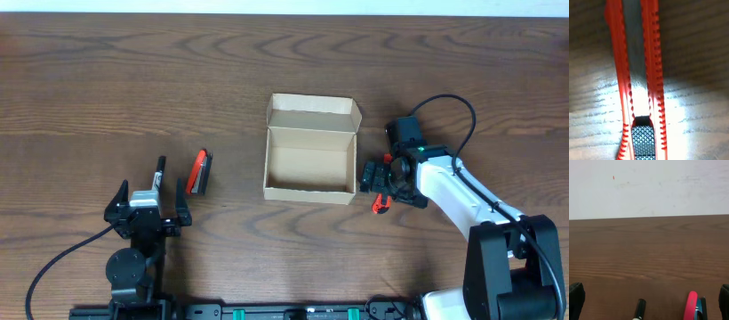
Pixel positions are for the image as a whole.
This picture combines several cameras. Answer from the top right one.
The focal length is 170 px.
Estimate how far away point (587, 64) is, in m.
0.100
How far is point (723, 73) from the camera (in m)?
0.098
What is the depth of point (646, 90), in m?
0.100
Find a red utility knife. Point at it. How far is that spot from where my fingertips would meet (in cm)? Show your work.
Where the fingertips would meet: pixel (641, 132), depth: about 9.5 cm
Red utility knife: pixel (639, 55), depth: about 9.3 cm
Forward = object depth - fingertip depth = 9.3 - 9.5 = -0.2 cm
Right of the fingertips: about -0.1 cm
Down from the fingertips: about -4.3 cm
Distance = sqrt(forward^2 + right^2 + down^2) = sqrt((-0.2)^2 + (-0.1)^2 + (-4.3)^2) = 4.3 cm
